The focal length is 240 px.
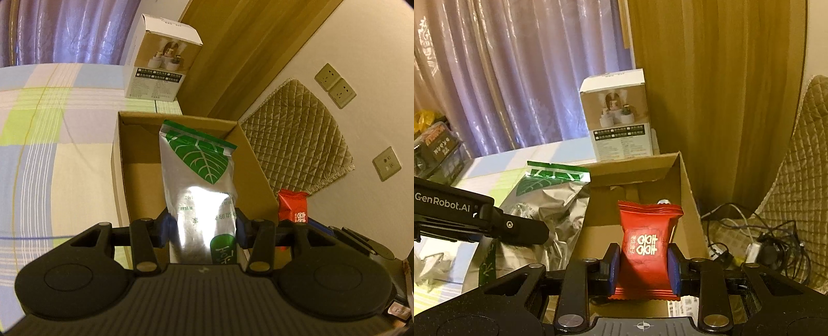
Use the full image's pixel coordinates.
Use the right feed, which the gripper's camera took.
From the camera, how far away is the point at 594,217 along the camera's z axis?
0.41 meters

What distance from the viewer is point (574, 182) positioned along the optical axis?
0.23 m

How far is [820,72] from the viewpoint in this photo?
1.588 ft

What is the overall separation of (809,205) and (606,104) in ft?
1.87

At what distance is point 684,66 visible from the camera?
591 mm

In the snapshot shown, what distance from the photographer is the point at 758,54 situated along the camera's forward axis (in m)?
0.56

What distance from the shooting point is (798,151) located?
1.852 ft

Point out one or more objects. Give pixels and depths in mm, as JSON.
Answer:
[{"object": "red snack packet", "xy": [647, 245], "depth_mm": 138}, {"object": "silver pouch", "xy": [551, 199], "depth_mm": 209}]

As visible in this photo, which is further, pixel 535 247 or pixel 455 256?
pixel 455 256

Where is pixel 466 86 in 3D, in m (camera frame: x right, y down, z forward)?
(-1.031, -0.560, 1.363)

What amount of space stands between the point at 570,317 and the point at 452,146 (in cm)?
80.4

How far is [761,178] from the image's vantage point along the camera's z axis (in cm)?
80.2

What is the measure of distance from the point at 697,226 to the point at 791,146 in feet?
1.80

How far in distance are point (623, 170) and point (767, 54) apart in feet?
1.79

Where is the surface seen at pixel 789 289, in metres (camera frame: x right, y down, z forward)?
(0.054, 0.039, 0.060)

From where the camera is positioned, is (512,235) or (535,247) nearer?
(512,235)

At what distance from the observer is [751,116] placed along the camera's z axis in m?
0.67

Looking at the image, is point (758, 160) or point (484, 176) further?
point (758, 160)
